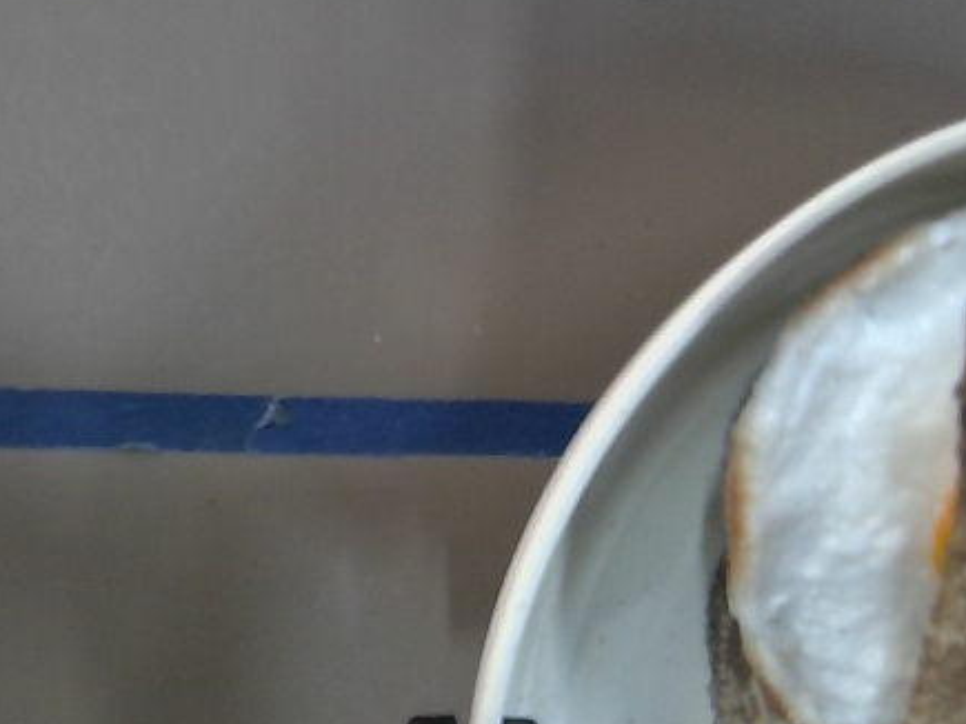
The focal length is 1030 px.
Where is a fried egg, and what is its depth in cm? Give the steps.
Position in the image: (842, 463)
Endpoints: (753, 393), (954, 477)
Span in pixels = sqrt((954 - 753)^2 + (477 - 393)^2) = 218 px
Real span: about 3.8 cm
Distance = focal length * real span / span in pixels = 1030 * 3.8 / 218 = 18.0 cm
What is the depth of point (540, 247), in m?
0.207
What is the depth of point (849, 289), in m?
0.179
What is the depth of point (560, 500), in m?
0.170
